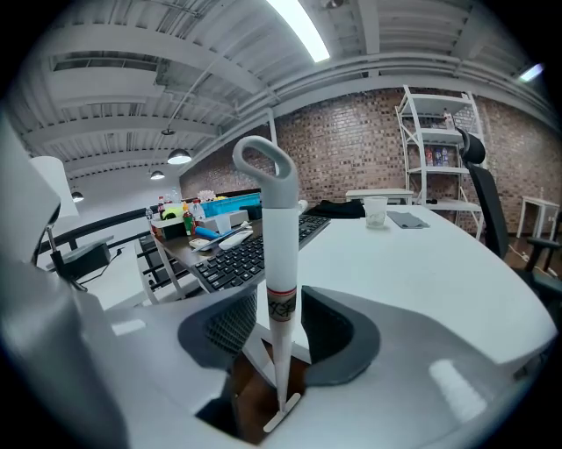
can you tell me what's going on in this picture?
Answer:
a gripper is holding a white tool with a looped end and a narrow tip, in a workspace with a white table, a keyboard, shelves and a brick wall.
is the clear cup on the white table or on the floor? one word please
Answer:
table
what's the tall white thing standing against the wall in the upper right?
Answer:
it's a white shelving unit with a few things on it.
Say the depth of the point located at (278, 254). (Unit: m) Reply in plain English.
Answer:
Depth: 0.09 m.
